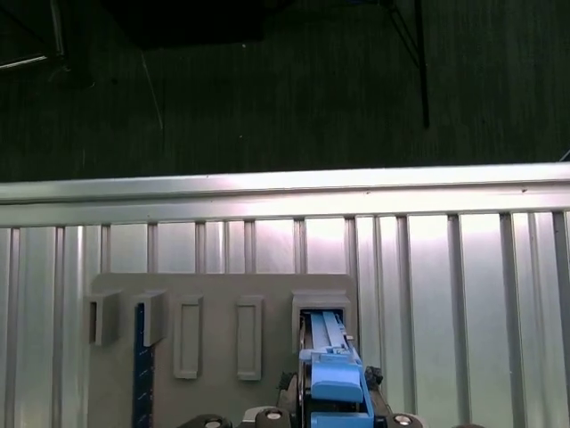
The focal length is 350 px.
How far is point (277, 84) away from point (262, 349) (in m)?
0.918

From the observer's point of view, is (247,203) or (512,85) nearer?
(247,203)

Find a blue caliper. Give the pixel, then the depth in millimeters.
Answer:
(331, 366), 123 millimeters

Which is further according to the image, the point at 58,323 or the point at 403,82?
the point at 403,82

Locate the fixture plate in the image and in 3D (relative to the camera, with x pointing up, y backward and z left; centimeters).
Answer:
[223,285], at (-5.1, -26.4, 4.5)

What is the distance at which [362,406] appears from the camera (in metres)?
0.113

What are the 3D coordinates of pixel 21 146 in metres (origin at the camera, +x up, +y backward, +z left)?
(0.218, -1.070, 0.807)

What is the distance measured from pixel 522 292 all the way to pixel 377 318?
11.3 centimetres

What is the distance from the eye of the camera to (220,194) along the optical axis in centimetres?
27.3

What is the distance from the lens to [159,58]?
41.76 inches

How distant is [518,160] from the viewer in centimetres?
100.0

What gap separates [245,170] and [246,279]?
0.793 meters

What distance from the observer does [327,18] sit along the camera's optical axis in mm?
1038

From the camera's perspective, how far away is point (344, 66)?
1.028m

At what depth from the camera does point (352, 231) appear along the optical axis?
0.273 m

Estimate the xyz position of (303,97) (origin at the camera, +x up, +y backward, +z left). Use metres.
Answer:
(0.350, -1.030, -0.054)

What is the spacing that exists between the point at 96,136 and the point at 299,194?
39.54 inches

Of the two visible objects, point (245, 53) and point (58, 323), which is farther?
point (245, 53)

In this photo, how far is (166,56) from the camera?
3.477ft
